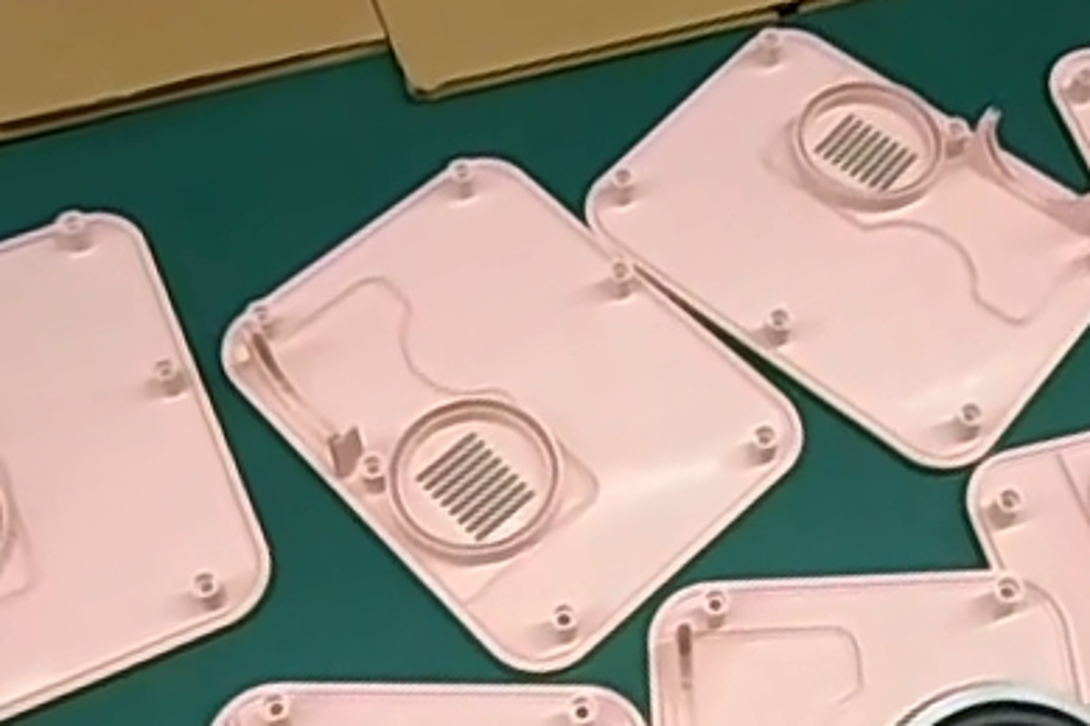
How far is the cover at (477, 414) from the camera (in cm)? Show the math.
Edges: (341, 241), (668, 583)
Real span ≈ 11.8 cm
Span in the image = √((668 - 341)² + (583 - 241)²) = 473 px
Focal length ≈ 1560 px
Depth = focal length · real span / span in the image = 1560 · 11.8 / 473 = 38.9 cm
